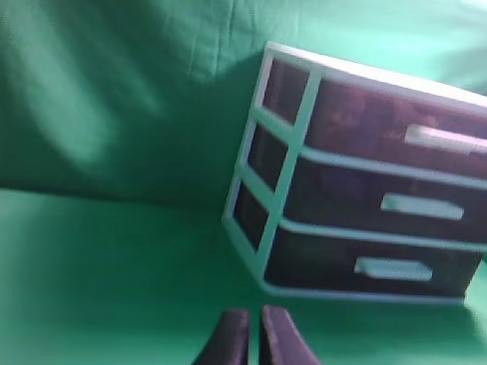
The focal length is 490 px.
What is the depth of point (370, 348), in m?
0.566
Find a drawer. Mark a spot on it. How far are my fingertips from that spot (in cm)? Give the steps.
Where the fingertips would meet: at (257, 345), depth ≈ 12.0 cm
Drawer: at (358, 118), depth ≈ 56.5 cm
Forward = object depth - fingertip depth = 56.5 - 12.0 = 44.5 cm
Right of the fingertips ≈ 12.4 cm
Down from the fingertips ≈ -14.5 cm
Total distance = sqrt(forward^2 + right^2 + down^2) = sqrt(44.5^2 + 12.4^2 + (-14.5)^2) = 48.4 cm
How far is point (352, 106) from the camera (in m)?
0.558
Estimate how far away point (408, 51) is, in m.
0.807
